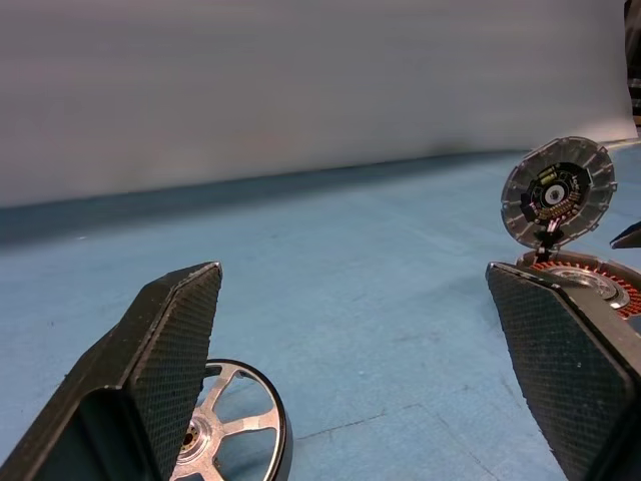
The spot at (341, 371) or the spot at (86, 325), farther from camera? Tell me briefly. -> The spot at (86, 325) lies farther out.
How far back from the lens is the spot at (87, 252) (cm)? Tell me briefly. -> It's roughly 39.9 cm from the lens.
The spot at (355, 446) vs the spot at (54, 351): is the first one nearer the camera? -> Yes
